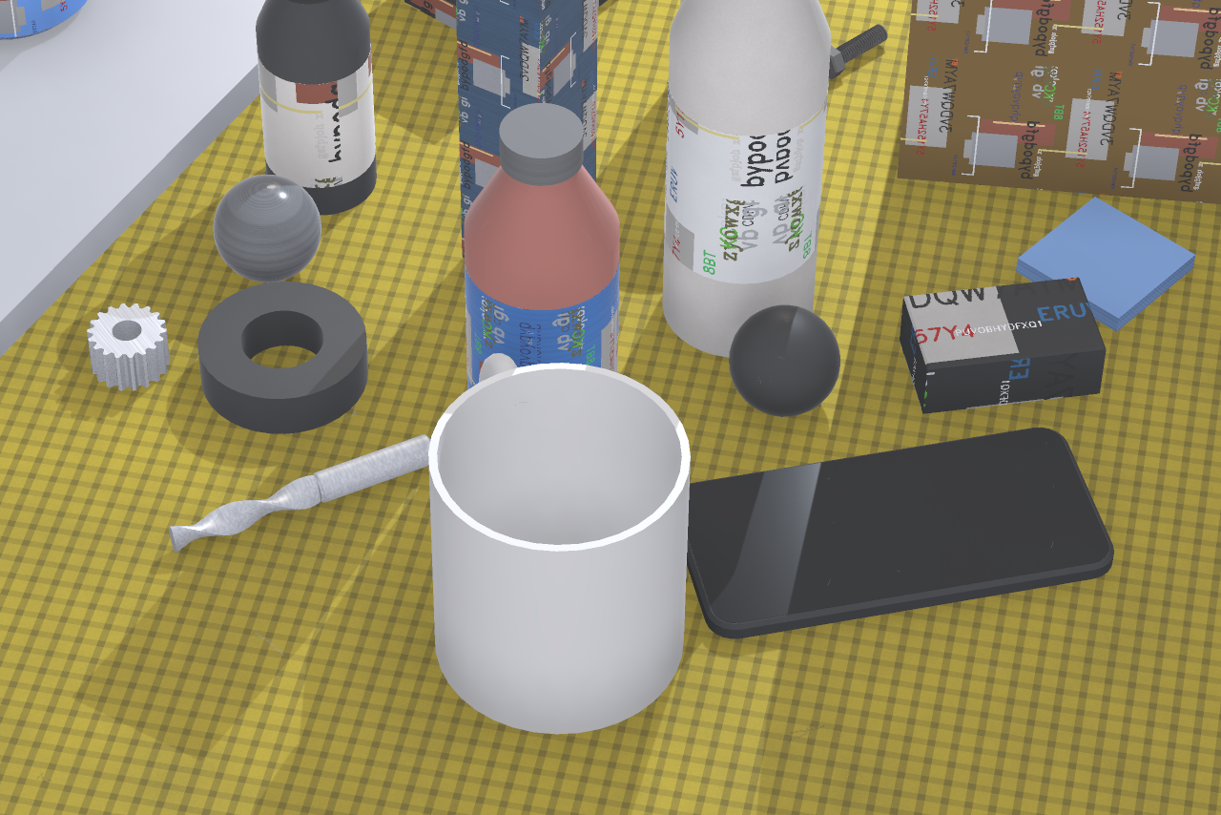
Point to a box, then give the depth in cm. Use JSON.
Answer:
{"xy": [1002, 344], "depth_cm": 143.6}

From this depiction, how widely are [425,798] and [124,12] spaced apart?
0.43 metres

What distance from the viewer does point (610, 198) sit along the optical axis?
1531 mm

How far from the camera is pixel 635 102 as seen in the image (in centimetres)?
157.4

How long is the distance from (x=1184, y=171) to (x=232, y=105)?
1.290ft

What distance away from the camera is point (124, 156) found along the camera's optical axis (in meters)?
1.52

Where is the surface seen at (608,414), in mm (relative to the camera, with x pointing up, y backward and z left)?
(-3, -1336, 1)

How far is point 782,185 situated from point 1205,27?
0.627 ft

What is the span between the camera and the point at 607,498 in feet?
4.48

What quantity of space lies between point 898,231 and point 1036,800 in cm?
29.6

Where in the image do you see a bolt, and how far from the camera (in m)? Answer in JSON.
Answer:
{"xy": [855, 49], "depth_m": 1.587}

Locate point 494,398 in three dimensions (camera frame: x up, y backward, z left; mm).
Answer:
(3, -1325, 41)

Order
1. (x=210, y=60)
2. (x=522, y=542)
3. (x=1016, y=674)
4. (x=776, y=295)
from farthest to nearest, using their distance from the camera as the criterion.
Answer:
(x=210, y=60), (x=776, y=295), (x=1016, y=674), (x=522, y=542)

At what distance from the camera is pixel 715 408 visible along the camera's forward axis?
1.45m

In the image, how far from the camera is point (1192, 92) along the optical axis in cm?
149.1

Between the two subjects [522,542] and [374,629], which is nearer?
[522,542]

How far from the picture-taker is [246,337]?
4.765 feet

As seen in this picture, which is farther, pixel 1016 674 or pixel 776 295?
pixel 776 295

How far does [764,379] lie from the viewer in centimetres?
141.6
